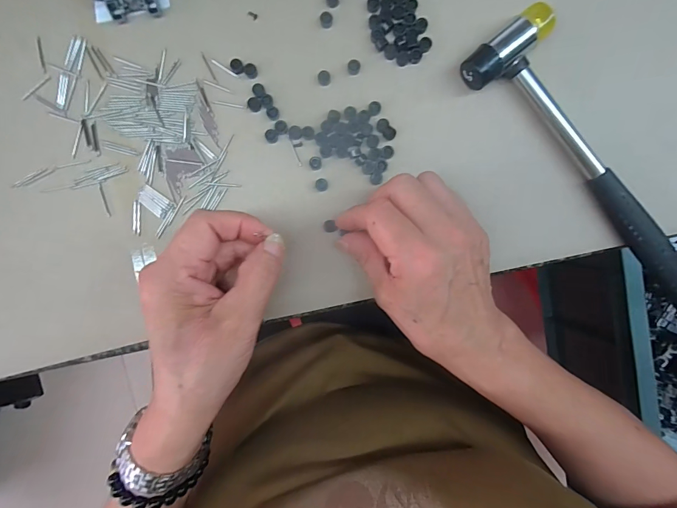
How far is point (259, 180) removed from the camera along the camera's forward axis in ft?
0.868

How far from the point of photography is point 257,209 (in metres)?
0.265

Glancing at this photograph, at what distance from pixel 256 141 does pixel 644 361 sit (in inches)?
16.08

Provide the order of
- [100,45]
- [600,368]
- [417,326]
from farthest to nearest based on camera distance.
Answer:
1. [600,368]
2. [100,45]
3. [417,326]

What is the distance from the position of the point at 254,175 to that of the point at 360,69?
0.349 ft

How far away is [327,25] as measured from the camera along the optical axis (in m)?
0.257

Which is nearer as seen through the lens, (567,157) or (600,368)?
(567,157)

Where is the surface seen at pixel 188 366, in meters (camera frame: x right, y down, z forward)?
(-0.078, 0.059, 0.192)

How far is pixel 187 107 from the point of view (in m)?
0.258

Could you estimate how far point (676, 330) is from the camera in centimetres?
42.5

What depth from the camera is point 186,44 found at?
25.6 centimetres

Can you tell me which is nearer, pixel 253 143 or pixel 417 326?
pixel 417 326

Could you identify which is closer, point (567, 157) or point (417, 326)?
point (417, 326)

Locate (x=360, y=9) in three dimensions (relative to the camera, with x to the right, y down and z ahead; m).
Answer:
(0.015, -0.171, 0.256)

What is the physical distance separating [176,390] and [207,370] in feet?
0.060

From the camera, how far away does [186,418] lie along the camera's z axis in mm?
198

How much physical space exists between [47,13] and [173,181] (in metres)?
0.141

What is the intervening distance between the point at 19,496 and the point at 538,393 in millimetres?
2081

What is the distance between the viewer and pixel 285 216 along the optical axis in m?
0.268

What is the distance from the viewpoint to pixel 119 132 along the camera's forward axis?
257 mm

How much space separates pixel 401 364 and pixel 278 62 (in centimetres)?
24.9

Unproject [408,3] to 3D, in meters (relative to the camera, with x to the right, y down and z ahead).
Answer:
(0.048, -0.174, 0.255)

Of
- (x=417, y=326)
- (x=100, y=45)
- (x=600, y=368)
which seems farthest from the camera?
(x=600, y=368)
